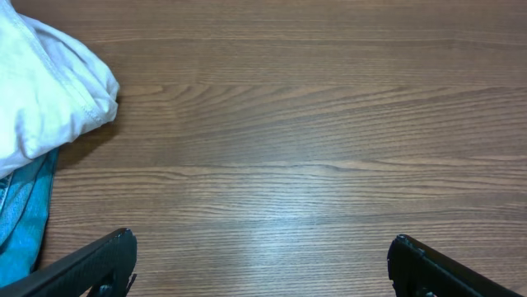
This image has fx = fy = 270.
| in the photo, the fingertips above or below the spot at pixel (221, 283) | above |
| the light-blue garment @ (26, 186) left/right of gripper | left |
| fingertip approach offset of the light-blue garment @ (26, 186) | 170mm |
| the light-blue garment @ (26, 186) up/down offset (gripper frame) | down: 91mm |
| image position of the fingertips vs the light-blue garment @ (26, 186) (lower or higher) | lower |
